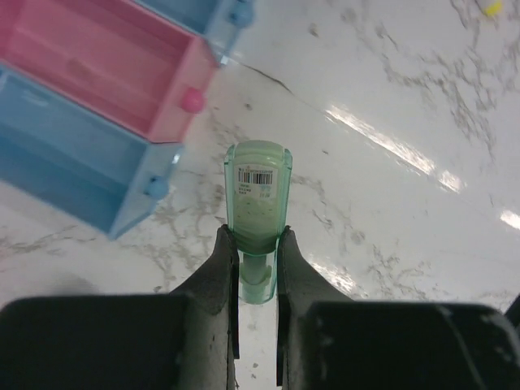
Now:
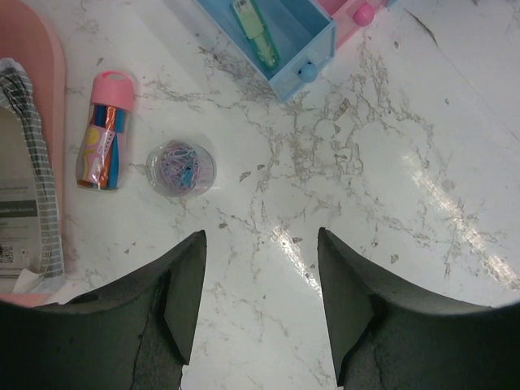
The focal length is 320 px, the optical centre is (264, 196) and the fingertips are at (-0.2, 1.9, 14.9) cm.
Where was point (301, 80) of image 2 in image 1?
[153, 199]
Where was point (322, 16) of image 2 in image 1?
[139, 141]
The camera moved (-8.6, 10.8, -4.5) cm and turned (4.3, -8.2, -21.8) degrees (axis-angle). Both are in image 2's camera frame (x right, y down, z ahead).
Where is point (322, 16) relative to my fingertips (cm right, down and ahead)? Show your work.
Match in image 1: (139, 141)
Lens distortion: small
Corrected for the turn = (139, 141) rotated by (-4.3, 8.2, 21.8) degrees = (213, 135)
Disparity in y = 135 − 16 = 119 px
Pixels from centre = 135 − 196 = -61 px
Depth = (focal length × move down − pixels from centre × move ahead) ÷ disparity = (320 × 10.8 − (-61) × (-4.5)) ÷ 119 = (3456 − 274.5) ÷ 119 = 3181.5 ÷ 119 = 26.7 cm
Right of the camera = (x − centre x) × depth ÷ focal length = (322 − 264) × 26.7 ÷ 320 = 4.8 cm
Down from the camera = (y − centre y) × depth ÷ focal length = (16 − 196) × 26.7 ÷ 320 = -15.0 cm
From the fingertips = (right, down, depth) − fingertips = (4.8, -15.0, 26.7) − (-0.2, 1.9, 14.9) = (5.0, -16.9, 11.8) cm
Between the fingers? no
